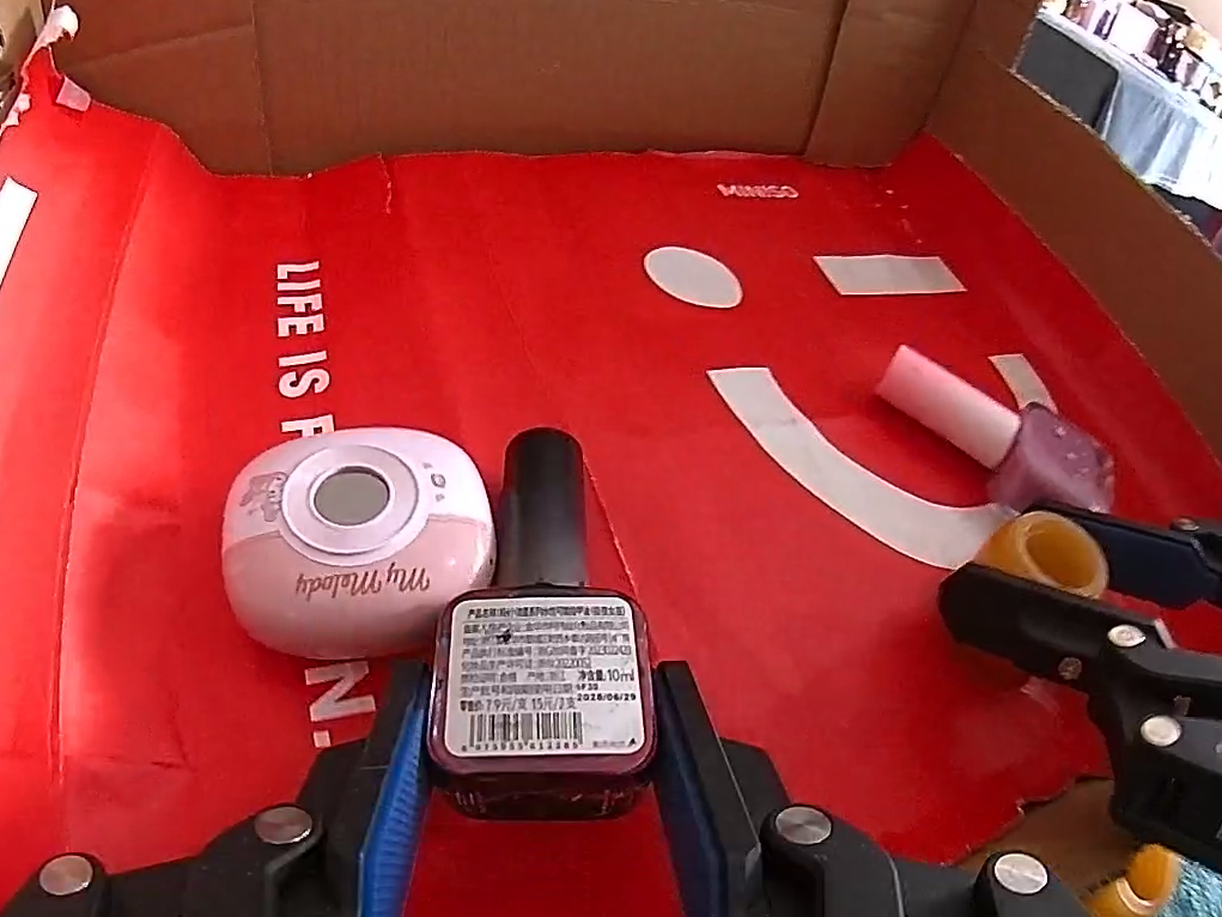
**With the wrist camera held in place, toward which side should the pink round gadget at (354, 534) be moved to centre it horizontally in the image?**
Right

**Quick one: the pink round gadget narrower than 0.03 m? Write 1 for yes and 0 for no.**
0

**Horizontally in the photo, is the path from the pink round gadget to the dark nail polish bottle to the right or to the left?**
Right

